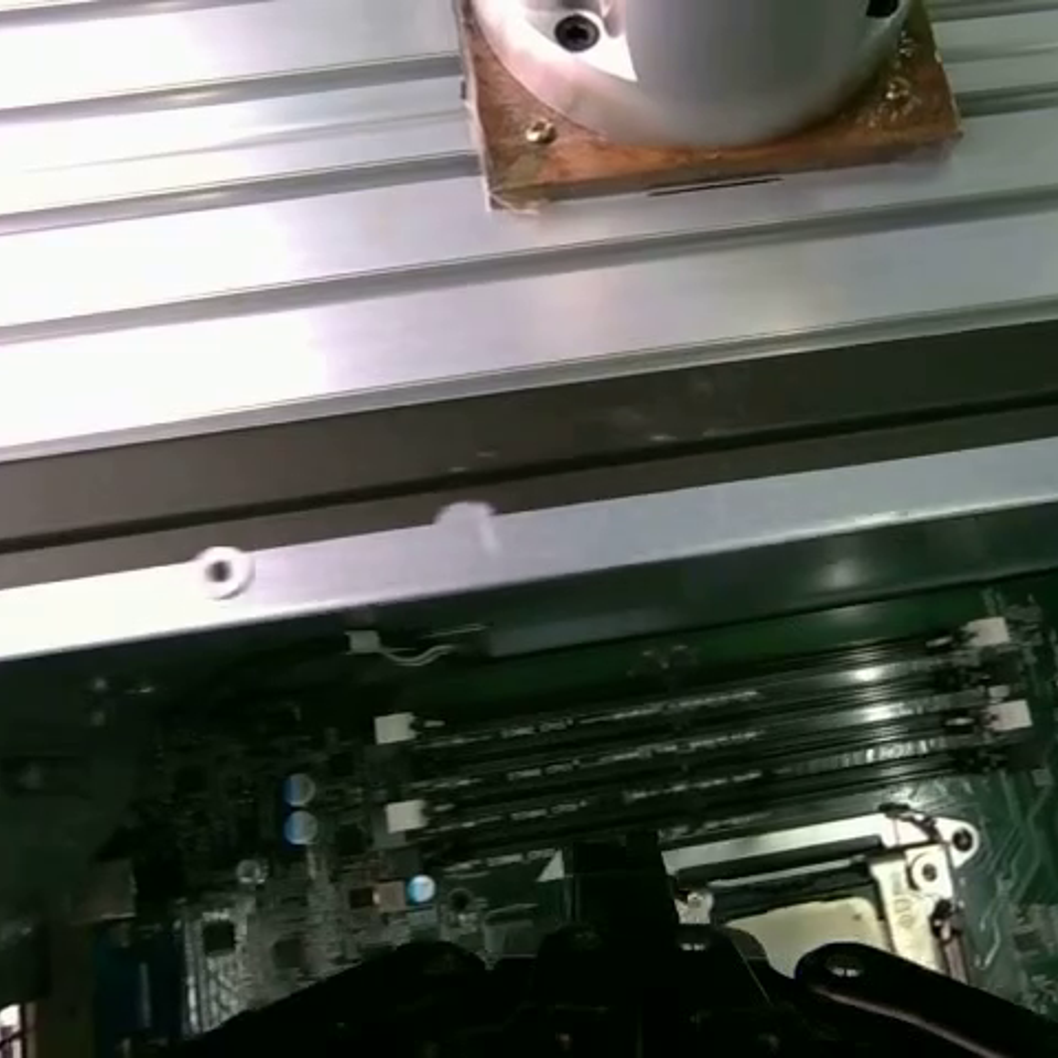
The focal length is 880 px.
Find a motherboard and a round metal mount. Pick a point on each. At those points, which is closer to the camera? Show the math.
Motherboard: at (1001, 783), depth ≈ 22.4 cm
Round metal mount: at (644, 71), depth ≈ 25.6 cm
Compare the depths: 22.4 < 25.6
Closer: motherboard
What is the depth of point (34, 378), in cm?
26.1
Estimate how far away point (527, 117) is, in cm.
28.0
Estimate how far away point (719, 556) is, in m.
0.09
